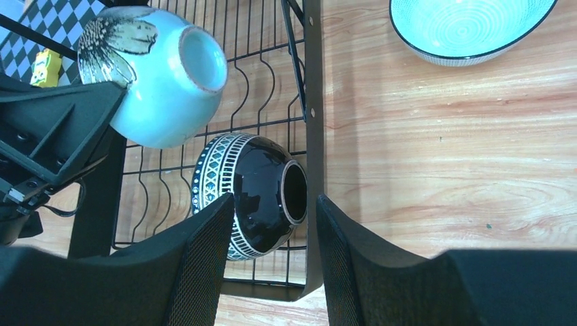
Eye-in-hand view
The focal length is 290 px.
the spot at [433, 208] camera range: 0.25 meters
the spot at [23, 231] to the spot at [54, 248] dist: 0.22 meters
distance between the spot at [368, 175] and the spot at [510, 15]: 0.18 meters
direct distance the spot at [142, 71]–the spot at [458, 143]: 0.26 meters
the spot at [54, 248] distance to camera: 0.46 meters
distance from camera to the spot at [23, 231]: 0.28 meters
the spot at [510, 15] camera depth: 0.24 meters
